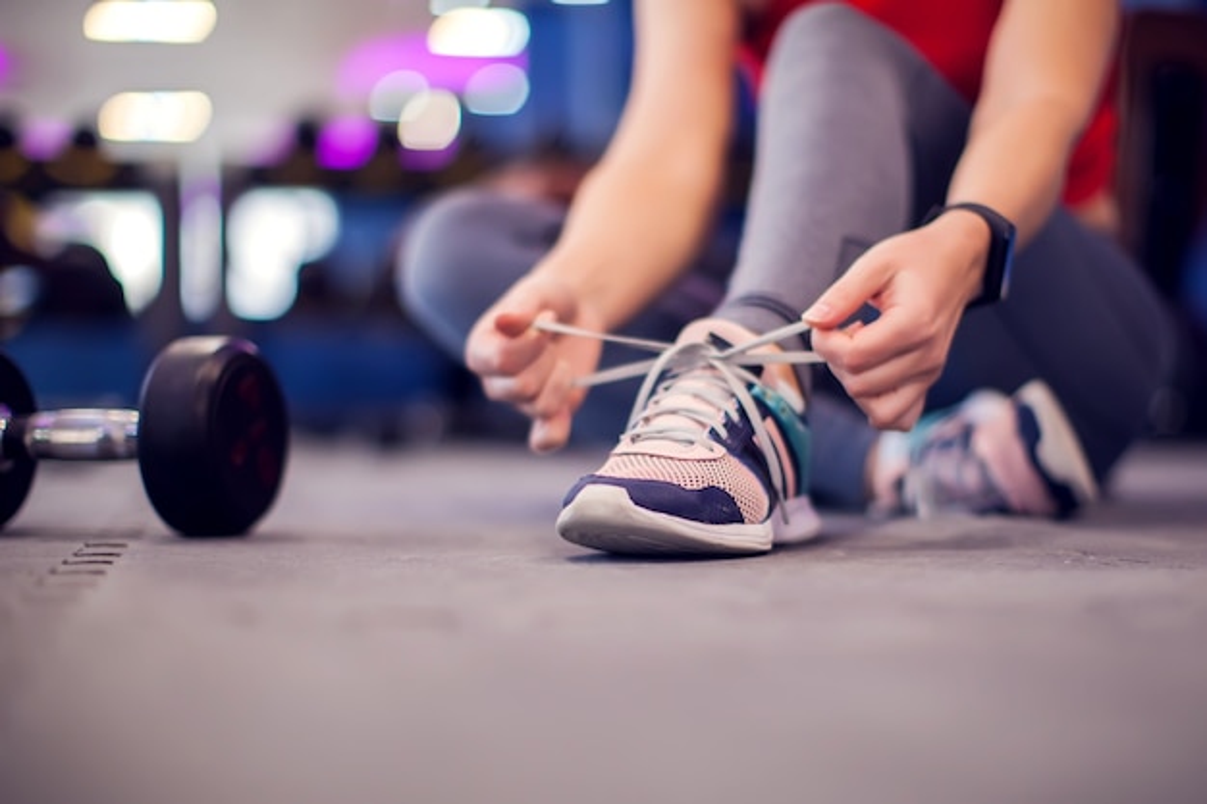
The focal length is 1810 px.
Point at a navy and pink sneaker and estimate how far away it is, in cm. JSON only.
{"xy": [704, 454], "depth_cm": 116.5}
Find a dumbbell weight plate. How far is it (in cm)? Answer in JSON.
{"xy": [211, 436], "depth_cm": 125.3}
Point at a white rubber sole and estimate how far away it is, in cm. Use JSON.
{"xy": [673, 533], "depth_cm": 113.1}
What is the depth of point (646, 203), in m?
1.537
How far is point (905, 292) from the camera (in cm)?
113.1
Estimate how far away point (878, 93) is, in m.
1.380
